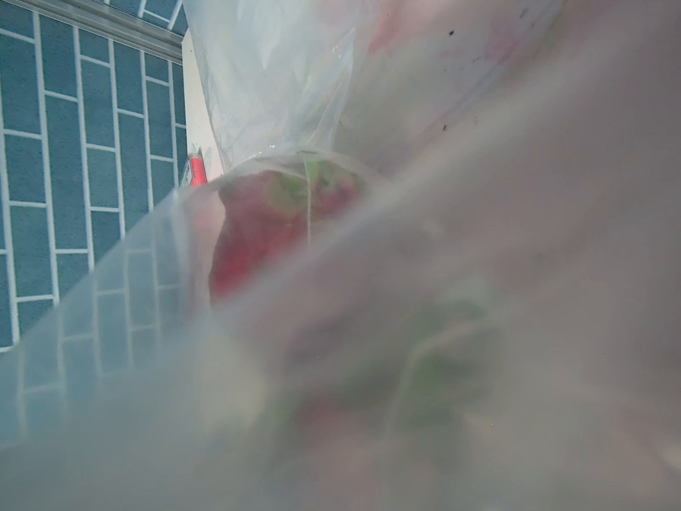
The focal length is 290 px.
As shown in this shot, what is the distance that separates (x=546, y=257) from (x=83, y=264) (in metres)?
0.60

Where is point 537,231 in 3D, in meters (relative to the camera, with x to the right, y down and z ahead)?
(0.082, -0.009, 0.116)

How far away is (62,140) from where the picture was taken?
0.47 m

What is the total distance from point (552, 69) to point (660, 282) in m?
0.08

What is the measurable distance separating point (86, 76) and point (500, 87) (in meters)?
0.62

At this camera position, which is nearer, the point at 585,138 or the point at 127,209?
the point at 585,138

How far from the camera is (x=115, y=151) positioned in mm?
511

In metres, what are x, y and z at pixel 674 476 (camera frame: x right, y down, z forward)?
(0.110, 0.068, 0.085)

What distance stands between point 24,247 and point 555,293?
622mm

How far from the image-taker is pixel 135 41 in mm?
521

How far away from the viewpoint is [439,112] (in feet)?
0.49

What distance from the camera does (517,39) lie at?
0.12 metres

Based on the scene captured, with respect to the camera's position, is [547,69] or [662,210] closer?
[662,210]

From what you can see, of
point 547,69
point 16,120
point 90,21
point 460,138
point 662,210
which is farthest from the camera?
point 90,21

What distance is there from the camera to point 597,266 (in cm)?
10.1

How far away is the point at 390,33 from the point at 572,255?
0.15 metres

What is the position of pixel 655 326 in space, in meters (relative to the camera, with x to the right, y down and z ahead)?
(0.105, 0.022, 0.089)

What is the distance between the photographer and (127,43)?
51.9 centimetres

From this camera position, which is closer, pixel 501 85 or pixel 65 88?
pixel 501 85

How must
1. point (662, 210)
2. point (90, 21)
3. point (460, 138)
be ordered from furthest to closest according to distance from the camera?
point (90, 21) > point (460, 138) > point (662, 210)

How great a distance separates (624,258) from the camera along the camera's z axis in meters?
0.10

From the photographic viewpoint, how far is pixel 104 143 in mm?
503

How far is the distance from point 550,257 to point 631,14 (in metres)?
0.08
